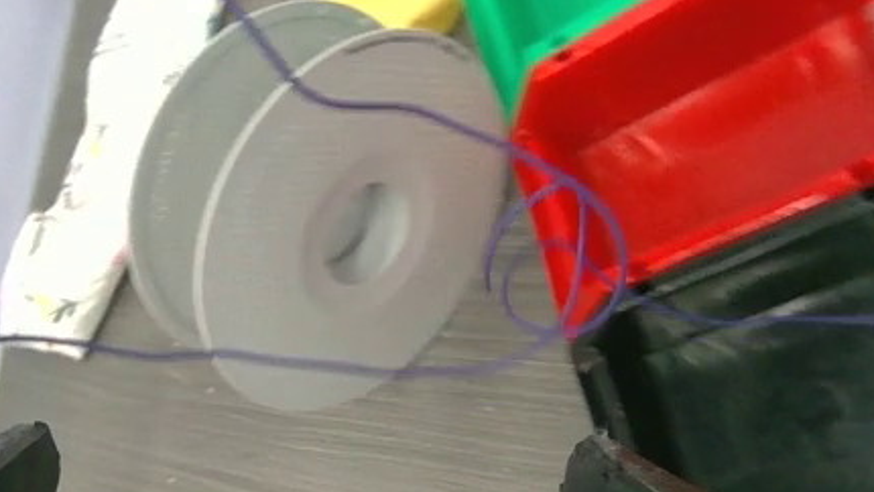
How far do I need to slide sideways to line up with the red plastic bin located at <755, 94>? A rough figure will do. right by 0.22 meters
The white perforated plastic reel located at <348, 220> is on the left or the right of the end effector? right
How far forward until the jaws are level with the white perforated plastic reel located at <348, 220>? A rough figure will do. about 0.25 meters
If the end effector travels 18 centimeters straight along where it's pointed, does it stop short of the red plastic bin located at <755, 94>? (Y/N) Y
